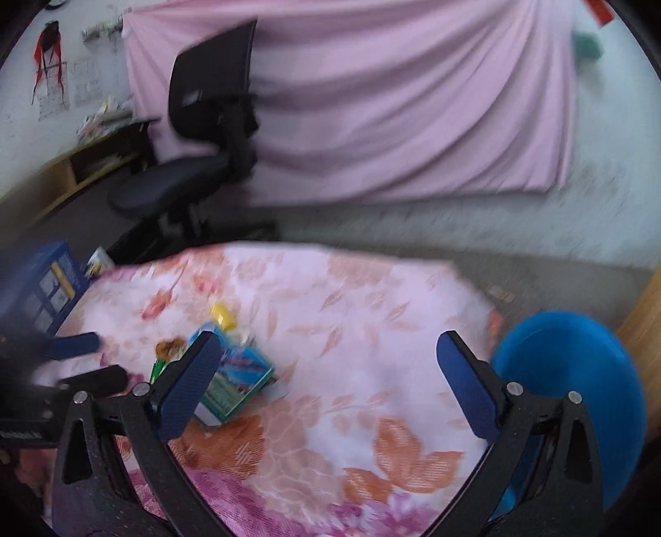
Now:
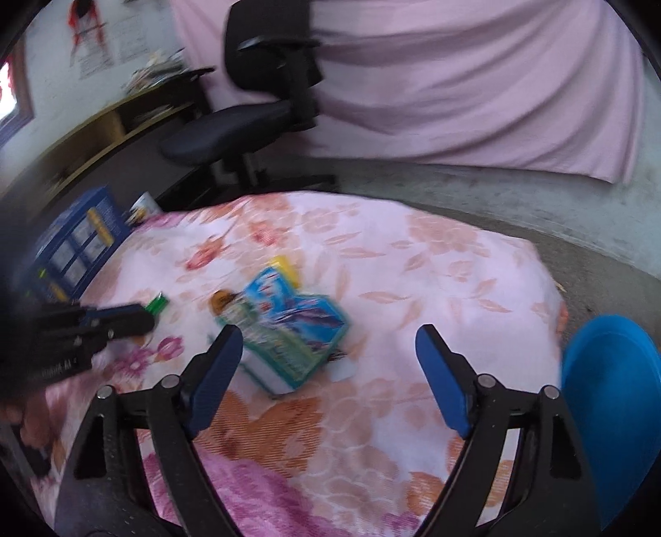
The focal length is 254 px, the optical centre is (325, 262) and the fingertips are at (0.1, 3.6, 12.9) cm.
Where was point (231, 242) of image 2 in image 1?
[178, 293]
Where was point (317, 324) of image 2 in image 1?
[241, 369]
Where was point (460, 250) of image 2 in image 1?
[374, 283]
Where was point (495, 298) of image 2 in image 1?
[408, 319]
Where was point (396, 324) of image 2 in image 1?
[319, 351]
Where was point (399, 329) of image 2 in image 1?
[322, 355]
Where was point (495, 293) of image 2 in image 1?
[408, 315]
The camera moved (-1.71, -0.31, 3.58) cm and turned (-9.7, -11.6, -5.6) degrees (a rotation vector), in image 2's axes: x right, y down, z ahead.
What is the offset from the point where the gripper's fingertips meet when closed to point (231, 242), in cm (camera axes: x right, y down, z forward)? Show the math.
Same point in image 1: (178, 293)
Lens distortion: too large to triangulate
Depth ≈ 22.5 cm
Right of the camera ≈ -8.8 cm
Down from the camera ≈ -1.9 cm
From the fingertips = (right, down, depth) - fingertips = (-8.8, -1.9, 22.5) - (0.1, 3.6, 12.9) = (-8.9, -5.5, 9.6) cm
Between the fingers? no
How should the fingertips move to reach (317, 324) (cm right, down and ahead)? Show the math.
Same point in image 1: (241, 369)
Lens distortion: too large to triangulate
Depth ≈ 13.9 cm
Right of the camera = (x - centre x) × depth / focal length = (317 - 325) × 13.9 / 254 = -0.4 cm
Down from the camera = (y - centre y) × depth / focal length = (324 - 262) × 13.9 / 254 = 3.4 cm
From the fingertips = (right, down, depth) - fingertips = (-0.4, 3.4, 13.9) - (0.1, 3.6, 12.9) = (-0.5, -0.2, 1.0) cm
Between the fingers? maybe
